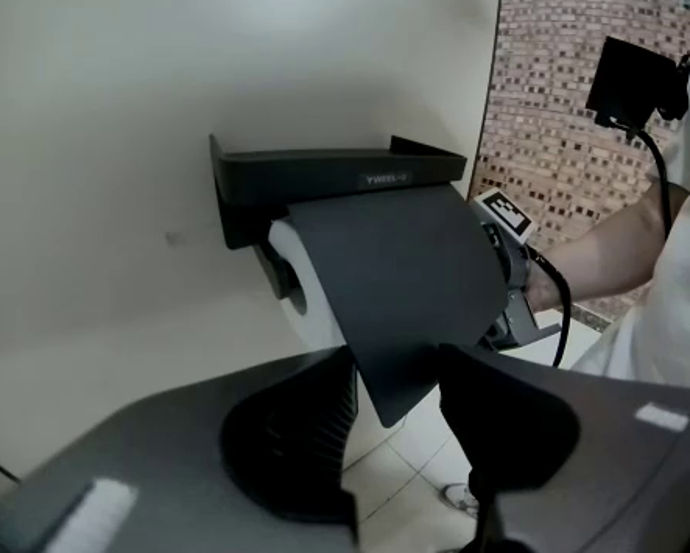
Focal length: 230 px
[INFO] pixel (556, 217)-the holder at (335, 169) closer to camera: holder at (335, 169)
[INFO] depth order pixel (326, 231) vs pixel (506, 106) - farther: pixel (506, 106)
[INFO] pixel (393, 11) depth (from camera) (inches): 5.6
[INFO] which farther pixel (218, 287) or pixel (220, 172): pixel (218, 287)
[INFO] Euclidean pixel (556, 217)–the holder at (335, 169) (inches): 77.3
[INFO] pixel (447, 200) camera distance (inches): 5.2
